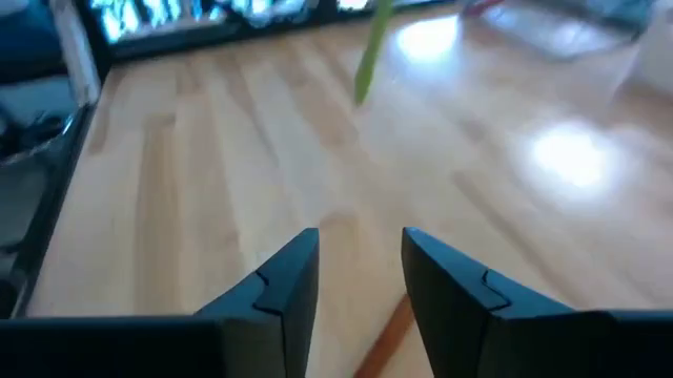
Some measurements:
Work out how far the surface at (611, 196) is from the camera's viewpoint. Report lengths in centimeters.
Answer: Around 25.9 centimeters.
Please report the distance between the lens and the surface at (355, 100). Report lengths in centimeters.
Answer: Around 38.8 centimeters.
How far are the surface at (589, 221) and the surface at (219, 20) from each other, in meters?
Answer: Around 0.557 meters.
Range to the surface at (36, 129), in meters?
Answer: Around 0.394 meters.
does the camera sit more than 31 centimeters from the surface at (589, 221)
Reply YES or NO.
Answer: NO.
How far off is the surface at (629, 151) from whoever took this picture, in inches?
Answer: Around 11.7 inches.
